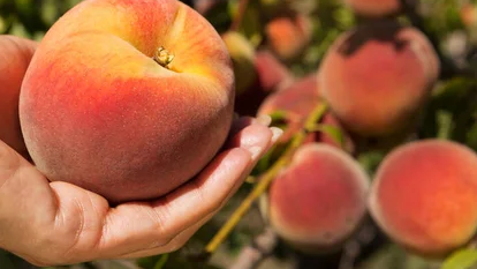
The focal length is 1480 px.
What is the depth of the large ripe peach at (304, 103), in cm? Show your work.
Edge pixels: (306, 76), (349, 151)
True size ≈ 5.3 cm
Apparent size = √((349 - 306)² + (151 - 76)²) = 86 px
Distance = focal length · true size / apparent size = 1480 · 5.3 / 86 = 91.2 cm
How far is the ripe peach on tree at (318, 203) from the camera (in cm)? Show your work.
Edge pixels: (318, 143), (318, 250)
True size ≈ 6.3 cm
Apparent size = 250 - 143 = 107 px
Distance = focal length · true size / apparent size = 1480 · 6.3 / 107 = 87.1 cm
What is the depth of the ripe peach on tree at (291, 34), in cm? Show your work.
Edge pixels: (307, 16), (272, 51)
True size ≈ 3.3 cm
Apparent size = √((307 - 272)² + (51 - 16)²) = 49 px
Distance = focal length · true size / apparent size = 1480 · 3.3 / 49 = 99.7 cm
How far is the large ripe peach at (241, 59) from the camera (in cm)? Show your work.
Edge pixels: (229, 30), (244, 92)
True size ≈ 3.8 cm
Apparent size = √((244 - 229)² + (92 - 30)²) = 64 px
Distance = focal length · true size / apparent size = 1480 · 3.8 / 64 = 87.9 cm
